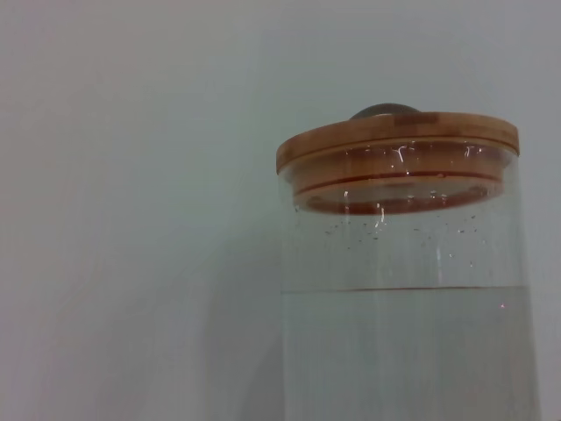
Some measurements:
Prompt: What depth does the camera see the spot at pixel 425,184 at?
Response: Approximately 0.287 metres

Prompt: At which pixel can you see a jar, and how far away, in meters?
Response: 408,290, 0.301 metres

